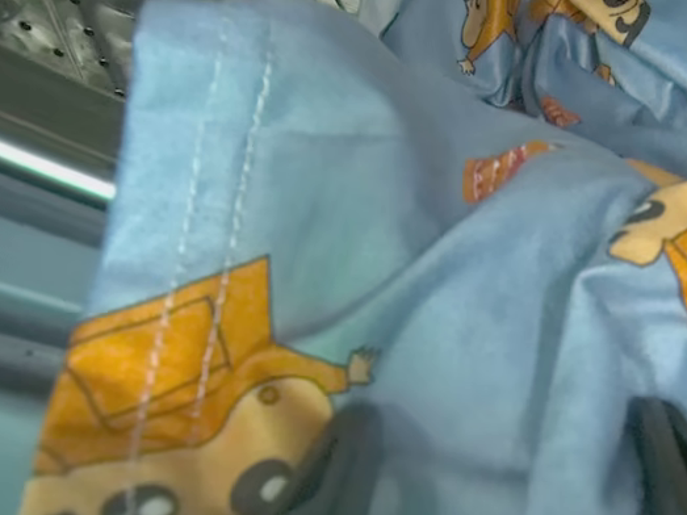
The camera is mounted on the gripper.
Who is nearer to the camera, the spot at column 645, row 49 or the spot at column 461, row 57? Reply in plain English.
It's the spot at column 645, row 49.

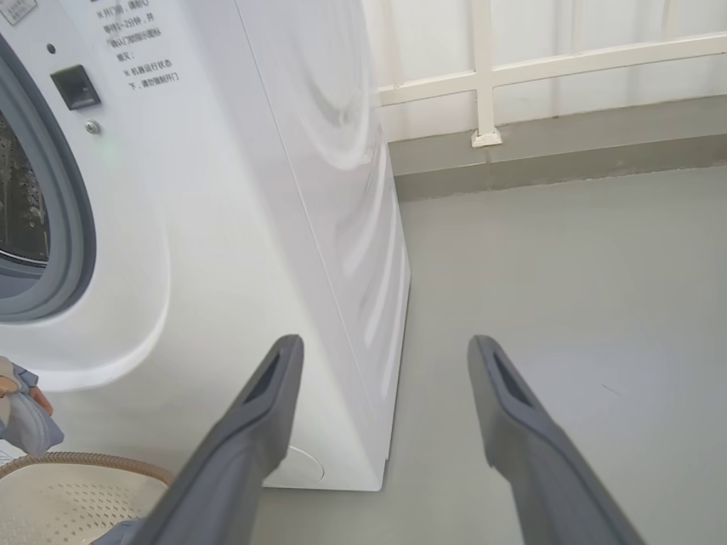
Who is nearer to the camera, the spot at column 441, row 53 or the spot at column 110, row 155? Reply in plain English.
It's the spot at column 110, row 155.

